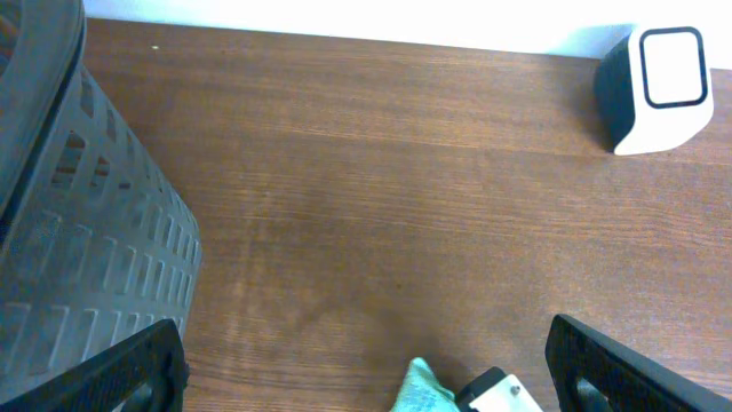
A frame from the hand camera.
**Question:** how far is the grey perforated basket at pixel (100, 240) off the gripper centerline, left or right?
**Answer:** 14.0 centimetres left.

**Question:** The grey perforated basket at pixel (100, 240) — depth?
**Answer:** About 19.4 centimetres.

